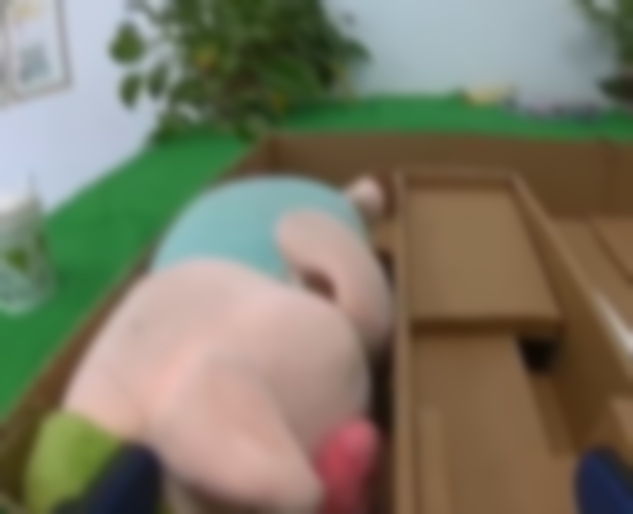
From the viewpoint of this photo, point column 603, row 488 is 8.2 cm away.
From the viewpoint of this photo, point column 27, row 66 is 122.4 cm away.
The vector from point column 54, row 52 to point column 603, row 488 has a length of 152.8 cm.
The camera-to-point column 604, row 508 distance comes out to 8.0 cm.
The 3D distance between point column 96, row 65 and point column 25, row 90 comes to 29.2 cm.
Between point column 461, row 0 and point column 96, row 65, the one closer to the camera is point column 461, row 0.
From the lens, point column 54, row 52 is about 119.3 cm away.
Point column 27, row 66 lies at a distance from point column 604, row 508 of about 161.0 cm.
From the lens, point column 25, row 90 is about 125.7 cm away.
